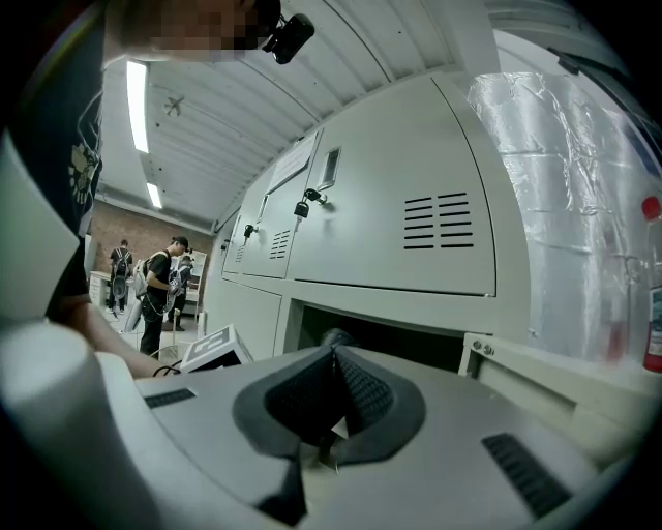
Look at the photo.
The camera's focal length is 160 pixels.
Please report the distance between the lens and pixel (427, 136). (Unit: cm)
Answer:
15.4
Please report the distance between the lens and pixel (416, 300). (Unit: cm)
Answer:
13.4
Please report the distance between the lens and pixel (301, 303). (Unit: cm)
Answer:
26.3
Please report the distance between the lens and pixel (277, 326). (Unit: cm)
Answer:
26.5
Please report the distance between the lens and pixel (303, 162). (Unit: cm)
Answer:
35.3
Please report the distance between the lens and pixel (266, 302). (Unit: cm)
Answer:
30.7
